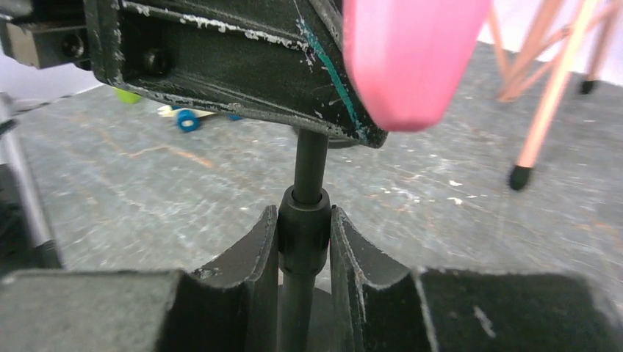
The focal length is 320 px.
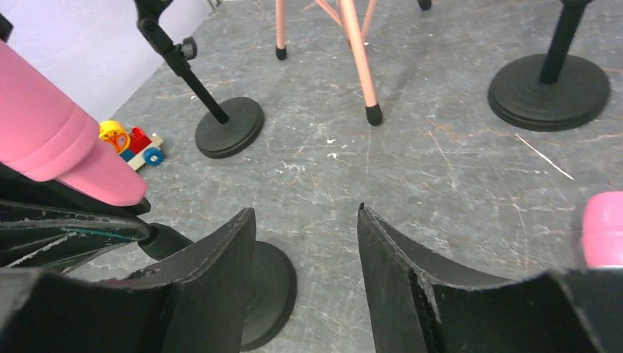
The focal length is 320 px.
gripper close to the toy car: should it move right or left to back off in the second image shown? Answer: right
